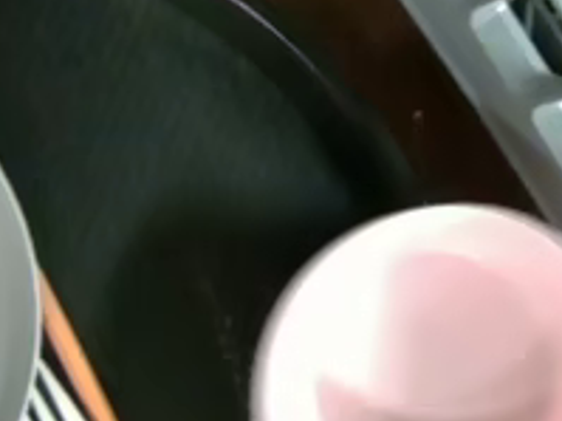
[request] the depth at pixel (x=139, y=289), in m?
[reply] Depth: 0.324m.
[request] How long would a straight line from pixel (x=182, y=57) to pixel (x=139, y=289) be, in m?
[reply] My estimate is 0.081m.
[request] How far back from the lens is pixel (x=351, y=185), in m?
[reply] About 0.348m from the camera.
